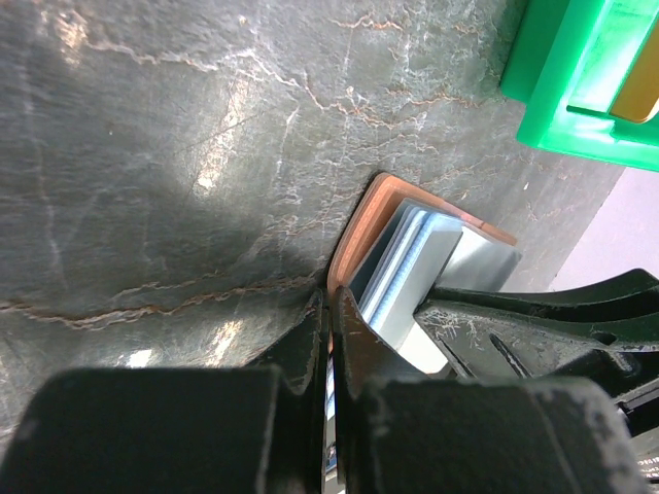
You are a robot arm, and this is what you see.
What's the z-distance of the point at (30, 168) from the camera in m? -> 0.065
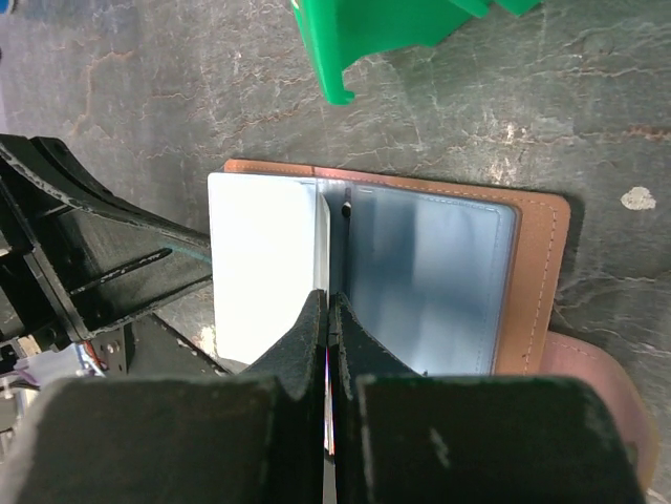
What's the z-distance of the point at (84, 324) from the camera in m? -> 0.196
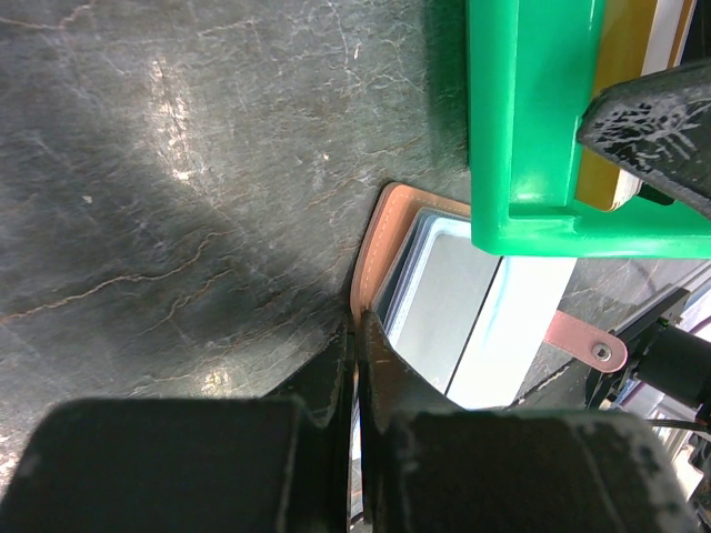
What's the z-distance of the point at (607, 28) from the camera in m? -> 0.109
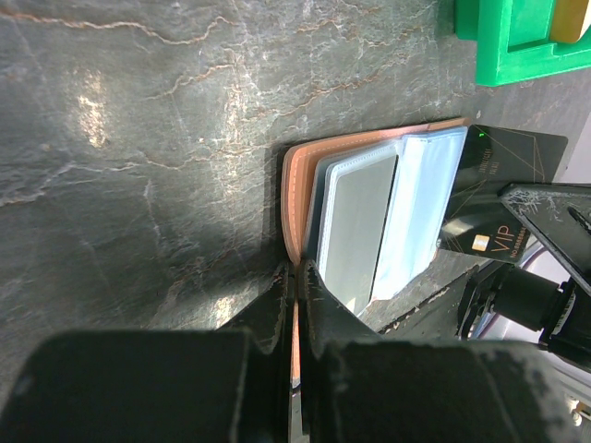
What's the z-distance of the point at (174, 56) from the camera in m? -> 0.090
